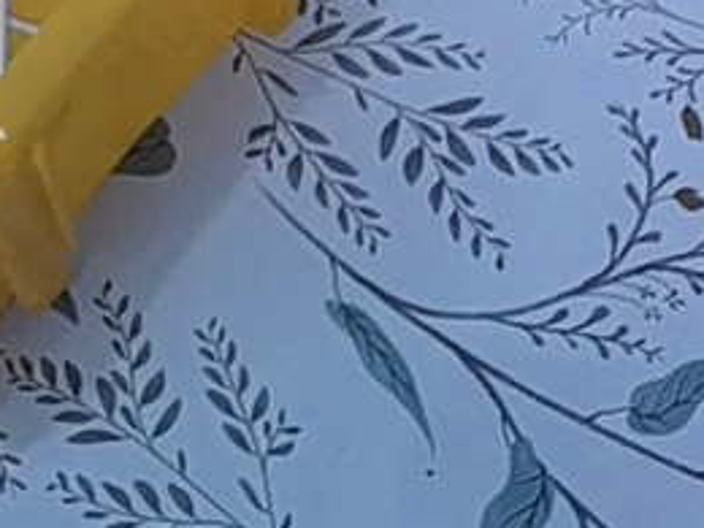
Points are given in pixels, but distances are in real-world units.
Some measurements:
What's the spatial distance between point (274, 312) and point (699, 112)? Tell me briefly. Around 133 mm, point to point.
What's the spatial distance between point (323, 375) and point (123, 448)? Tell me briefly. Around 48 mm, point to point.
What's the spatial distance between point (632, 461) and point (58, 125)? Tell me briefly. Around 151 mm, point to point.
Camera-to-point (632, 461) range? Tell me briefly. Its depth is about 213 mm.
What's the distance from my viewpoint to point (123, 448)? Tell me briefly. Close to 197 mm.
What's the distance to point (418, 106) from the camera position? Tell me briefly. 234 mm.
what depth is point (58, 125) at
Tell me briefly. 147 mm, roughly.
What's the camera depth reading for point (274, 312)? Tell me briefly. Roughly 211 mm from the viewpoint.
